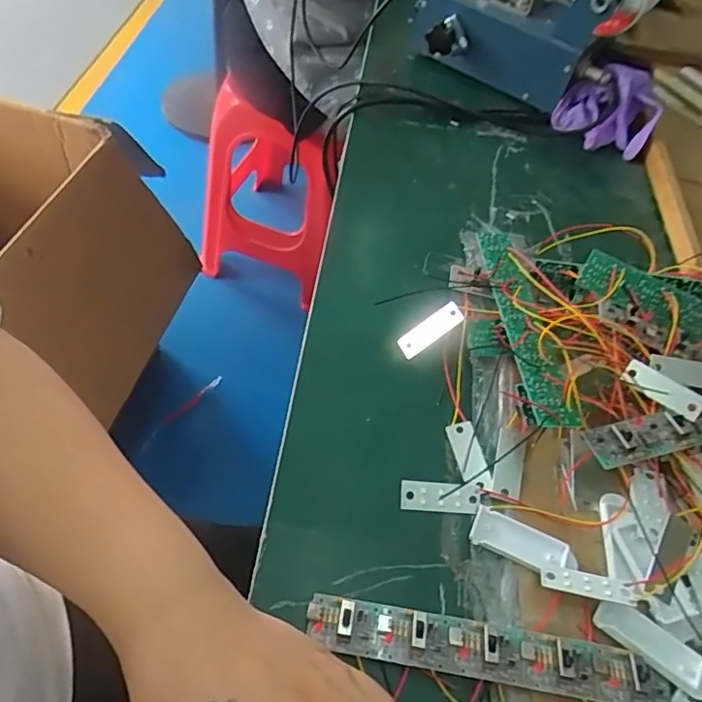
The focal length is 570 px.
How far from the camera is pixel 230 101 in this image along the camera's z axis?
3.593ft

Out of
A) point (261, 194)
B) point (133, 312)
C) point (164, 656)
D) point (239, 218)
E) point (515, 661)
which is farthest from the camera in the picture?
point (261, 194)

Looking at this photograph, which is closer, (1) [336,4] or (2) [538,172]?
(2) [538,172]

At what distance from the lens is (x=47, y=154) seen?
0.891 m

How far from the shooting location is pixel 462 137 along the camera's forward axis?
52.8cm

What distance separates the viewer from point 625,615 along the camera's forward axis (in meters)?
0.287

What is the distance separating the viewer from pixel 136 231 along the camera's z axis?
0.944 metres

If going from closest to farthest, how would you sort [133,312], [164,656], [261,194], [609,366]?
[164,656] → [609,366] → [133,312] → [261,194]

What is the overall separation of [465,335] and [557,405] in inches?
3.08

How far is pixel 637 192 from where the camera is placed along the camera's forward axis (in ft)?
1.631

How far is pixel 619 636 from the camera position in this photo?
0.278 m

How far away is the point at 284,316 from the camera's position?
4.425 feet

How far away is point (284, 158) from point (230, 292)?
40.7cm

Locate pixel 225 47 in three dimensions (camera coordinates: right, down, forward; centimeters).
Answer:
(-23.2, -56.3, 105.3)

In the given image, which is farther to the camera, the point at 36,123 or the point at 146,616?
the point at 36,123

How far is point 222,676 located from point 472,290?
0.282 m

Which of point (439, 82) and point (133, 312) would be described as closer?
point (439, 82)

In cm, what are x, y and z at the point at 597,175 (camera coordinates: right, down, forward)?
(22.2, -15.8, 51.2)

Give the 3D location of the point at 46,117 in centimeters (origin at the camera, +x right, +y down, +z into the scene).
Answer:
(-46.2, -35.4, 86.2)

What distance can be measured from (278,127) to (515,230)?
70.2 cm

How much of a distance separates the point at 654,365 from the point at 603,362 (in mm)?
33

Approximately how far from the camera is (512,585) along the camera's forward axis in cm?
29.9

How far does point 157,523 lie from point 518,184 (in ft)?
1.288
